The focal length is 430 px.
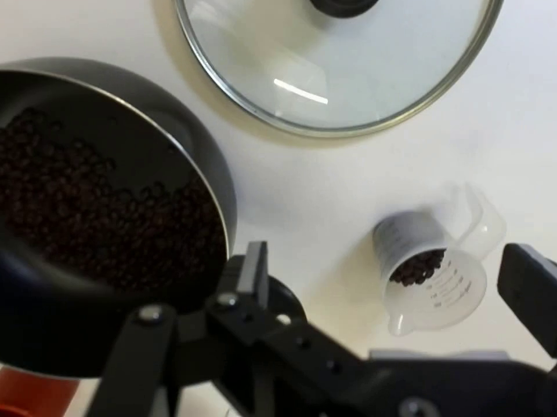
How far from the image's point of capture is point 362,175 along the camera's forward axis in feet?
1.264

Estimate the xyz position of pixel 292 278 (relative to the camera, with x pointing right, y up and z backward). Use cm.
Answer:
(1.4, -7.2, -43.6)

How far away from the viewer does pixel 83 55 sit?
347 mm

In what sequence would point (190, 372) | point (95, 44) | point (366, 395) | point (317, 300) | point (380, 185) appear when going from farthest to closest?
point (317, 300) > point (380, 185) > point (95, 44) > point (190, 372) > point (366, 395)

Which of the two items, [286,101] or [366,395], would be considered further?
[286,101]

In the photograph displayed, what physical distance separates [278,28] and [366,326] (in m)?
0.314

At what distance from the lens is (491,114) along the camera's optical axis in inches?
14.11

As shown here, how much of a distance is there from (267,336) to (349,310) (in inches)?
14.69

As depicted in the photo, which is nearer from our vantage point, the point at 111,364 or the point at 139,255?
the point at 111,364

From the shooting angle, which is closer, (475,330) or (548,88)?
(548,88)

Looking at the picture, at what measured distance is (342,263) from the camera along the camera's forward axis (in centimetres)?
42.6

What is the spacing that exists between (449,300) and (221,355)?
31.7 centimetres

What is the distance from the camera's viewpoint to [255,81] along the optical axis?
35.1 cm

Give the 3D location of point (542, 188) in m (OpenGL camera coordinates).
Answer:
(0.248, 0.019, -0.386)

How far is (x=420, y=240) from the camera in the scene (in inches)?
13.70

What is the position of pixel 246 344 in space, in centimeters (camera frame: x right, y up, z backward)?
(-0.7, -3.2, -10.0)

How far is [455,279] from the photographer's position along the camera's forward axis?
0.383m

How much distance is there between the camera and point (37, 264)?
41.3 cm

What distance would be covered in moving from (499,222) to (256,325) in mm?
370

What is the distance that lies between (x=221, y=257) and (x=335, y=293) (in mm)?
129

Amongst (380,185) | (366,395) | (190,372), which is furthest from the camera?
(380,185)

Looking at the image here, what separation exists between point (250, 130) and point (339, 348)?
298mm

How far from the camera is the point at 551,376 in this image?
7.7 centimetres
